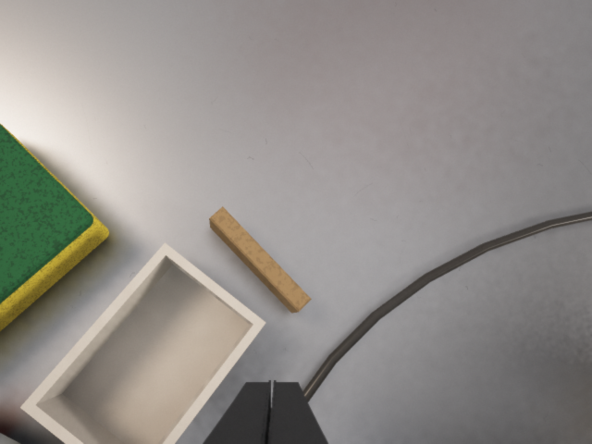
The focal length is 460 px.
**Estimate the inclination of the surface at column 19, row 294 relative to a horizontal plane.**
89°

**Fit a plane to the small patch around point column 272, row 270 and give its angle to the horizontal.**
0°

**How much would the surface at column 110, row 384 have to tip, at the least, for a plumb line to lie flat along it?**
90°

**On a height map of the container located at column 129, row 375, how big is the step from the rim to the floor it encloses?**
29 mm

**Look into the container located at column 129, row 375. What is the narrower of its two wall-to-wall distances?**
45 mm

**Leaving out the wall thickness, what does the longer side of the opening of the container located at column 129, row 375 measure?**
70 mm

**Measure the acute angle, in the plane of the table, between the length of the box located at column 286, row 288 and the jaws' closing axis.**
45°

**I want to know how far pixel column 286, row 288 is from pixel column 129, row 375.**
78 mm

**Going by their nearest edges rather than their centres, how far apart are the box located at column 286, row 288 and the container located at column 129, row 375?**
14 mm

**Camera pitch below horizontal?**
74°

